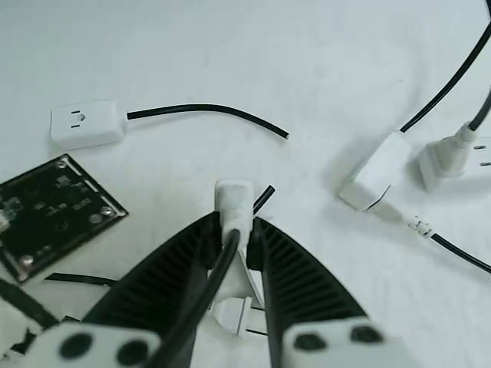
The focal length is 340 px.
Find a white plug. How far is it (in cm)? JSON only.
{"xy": [94, 123], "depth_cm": 26.3}
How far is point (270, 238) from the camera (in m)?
0.124
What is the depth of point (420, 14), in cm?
31.5
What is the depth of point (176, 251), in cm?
11.1
